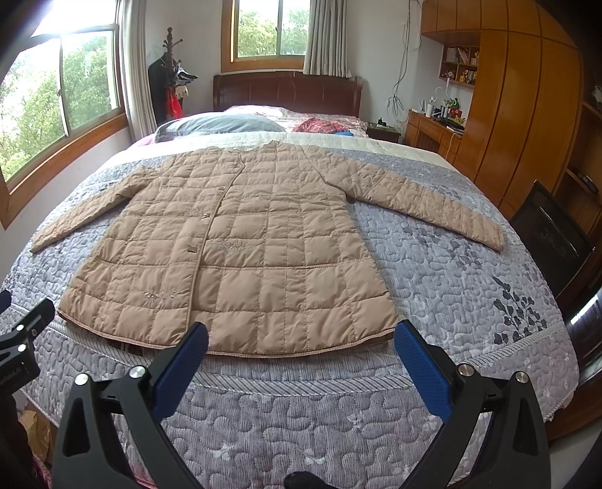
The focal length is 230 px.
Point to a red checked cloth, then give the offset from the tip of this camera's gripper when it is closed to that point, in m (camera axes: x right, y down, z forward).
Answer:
(324, 124), offset (0.183, -1.080, 1.467)

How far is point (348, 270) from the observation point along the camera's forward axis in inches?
11.92

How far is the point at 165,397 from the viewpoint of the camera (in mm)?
62

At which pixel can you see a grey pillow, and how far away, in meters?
(222, 124), 1.005 meters

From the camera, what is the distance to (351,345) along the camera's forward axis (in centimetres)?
23.4

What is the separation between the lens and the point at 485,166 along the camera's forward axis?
129.9 centimetres

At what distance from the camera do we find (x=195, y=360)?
0.09 meters

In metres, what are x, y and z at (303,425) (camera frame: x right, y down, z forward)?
(0.003, 0.167, 0.187)

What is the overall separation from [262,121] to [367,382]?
122.4cm

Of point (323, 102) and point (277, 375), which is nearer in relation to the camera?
point (277, 375)

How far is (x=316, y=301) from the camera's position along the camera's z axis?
271mm

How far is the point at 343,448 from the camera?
169 mm

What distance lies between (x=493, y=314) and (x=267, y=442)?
1.237ft

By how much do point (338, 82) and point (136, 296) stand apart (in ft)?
9.65

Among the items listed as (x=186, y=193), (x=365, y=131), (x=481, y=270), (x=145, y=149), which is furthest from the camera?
(x=365, y=131)

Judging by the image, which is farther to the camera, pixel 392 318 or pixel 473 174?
pixel 473 174

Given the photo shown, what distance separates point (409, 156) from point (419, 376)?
83.1cm

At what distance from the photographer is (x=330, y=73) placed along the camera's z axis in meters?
2.07

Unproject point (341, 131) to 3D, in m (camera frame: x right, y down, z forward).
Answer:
(0.320, -0.983, 1.592)

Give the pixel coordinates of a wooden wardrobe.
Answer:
(527,113)
